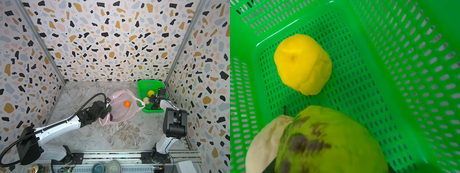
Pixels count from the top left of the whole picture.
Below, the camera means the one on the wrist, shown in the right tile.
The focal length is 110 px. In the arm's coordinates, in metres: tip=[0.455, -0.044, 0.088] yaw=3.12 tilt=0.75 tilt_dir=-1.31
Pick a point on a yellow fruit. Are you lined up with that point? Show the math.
Yellow fruit: pixel (302, 64)
Going straight down, the gripper lands at: (339, 144)
Offset right in the image ~ -0.028 m
Offset up in the image ~ 0.083 m
Image right, in the arm's axes = (cos(yaw), sin(yaw)) = (cos(3.12), sin(3.12)) = (-1.000, 0.022)
Image up, in the arm's axes = (-sin(yaw), cos(yaw)) = (-0.022, -1.000)
Move = offset right * image right + offset up * image up = -0.028 * (-1.000, 0.022) + 0.083 * (-0.022, -1.000) = (0.026, -0.084) m
Target = tip + move = (0.455, -0.044) + (0.026, -0.084) = (0.481, -0.128) m
Length of the move = sqrt(0.026**2 + (-0.084)**2) = 0.088 m
Lined up (within 0.02 m)? 0.088 >= 0.02, so no
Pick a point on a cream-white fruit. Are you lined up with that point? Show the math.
Cream-white fruit: pixel (262, 146)
Going straight down, the gripper lands at: (339, 144)
Offset right in the image ~ -0.071 m
Offset up in the image ~ 0.004 m
Image right, in the arm's axes = (cos(yaw), sin(yaw)) = (cos(3.12), sin(3.12)) = (-1.000, 0.022)
Image up, in the arm's axes = (-sin(yaw), cos(yaw)) = (-0.022, -1.000)
Move = offset right * image right + offset up * image up = -0.071 * (-1.000, 0.022) + 0.004 * (-0.022, -1.000) = (0.071, -0.006) m
Target = tip + move = (0.455, -0.044) + (0.071, -0.006) = (0.526, -0.050) m
Length of the move = sqrt(0.071**2 + (-0.006)**2) = 0.071 m
Lined up (within 0.02 m)? 0.071 >= 0.02, so no
